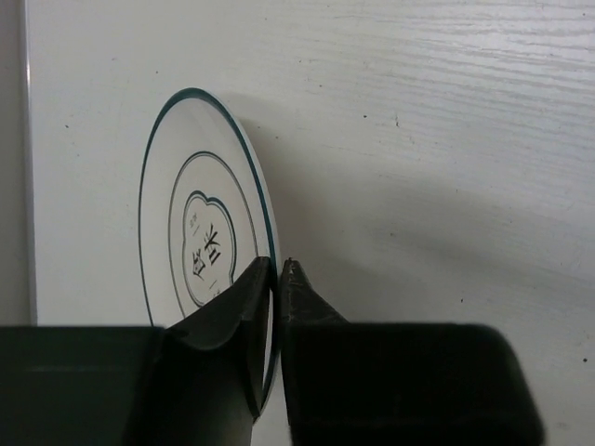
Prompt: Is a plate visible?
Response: yep

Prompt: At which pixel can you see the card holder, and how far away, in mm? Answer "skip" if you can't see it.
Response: skip

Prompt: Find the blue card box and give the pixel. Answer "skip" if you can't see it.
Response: skip

